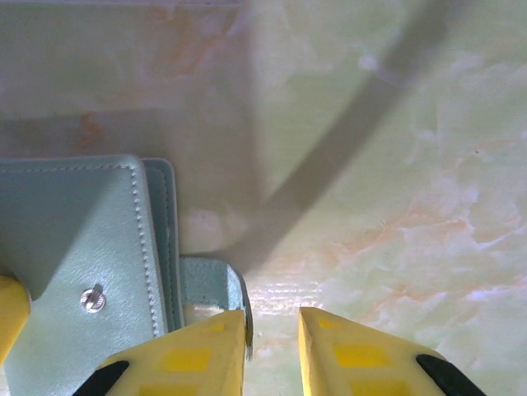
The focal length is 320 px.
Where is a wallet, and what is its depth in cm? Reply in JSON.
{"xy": [88, 223], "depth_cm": 11.5}
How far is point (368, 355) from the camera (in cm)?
6.9
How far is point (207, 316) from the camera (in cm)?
14.0
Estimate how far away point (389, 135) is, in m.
0.122
